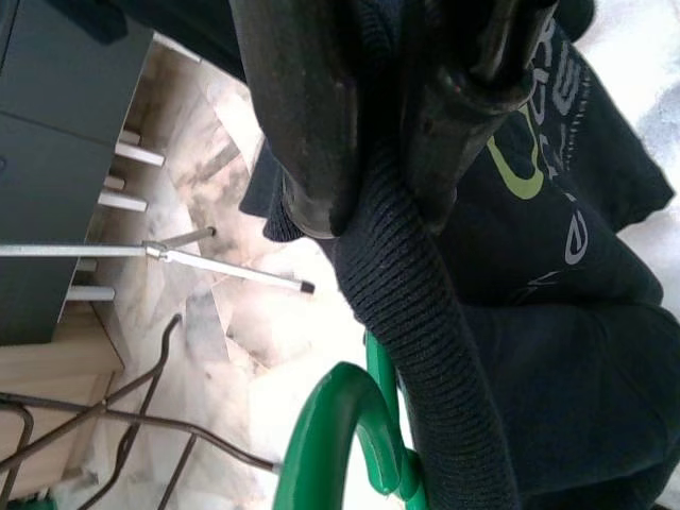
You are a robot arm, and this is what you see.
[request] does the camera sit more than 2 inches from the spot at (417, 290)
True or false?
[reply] True
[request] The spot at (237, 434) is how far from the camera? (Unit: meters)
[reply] Approximately 1.110 meters
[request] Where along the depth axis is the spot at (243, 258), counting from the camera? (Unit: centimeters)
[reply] Approximately 116.9 centimeters
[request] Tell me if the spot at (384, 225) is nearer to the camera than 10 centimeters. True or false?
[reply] True
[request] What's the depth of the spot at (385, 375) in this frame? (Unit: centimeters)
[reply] Approximately 10.1 centimeters
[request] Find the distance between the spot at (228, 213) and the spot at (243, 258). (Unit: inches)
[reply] Approximately 6.4 inches
